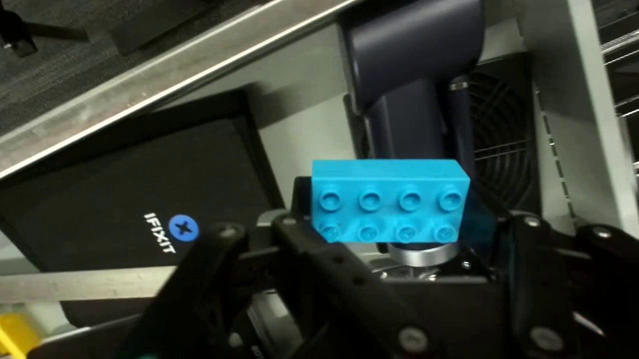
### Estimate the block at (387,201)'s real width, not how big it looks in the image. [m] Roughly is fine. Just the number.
0.04

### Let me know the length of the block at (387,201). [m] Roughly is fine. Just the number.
0.06

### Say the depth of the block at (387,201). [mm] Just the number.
148

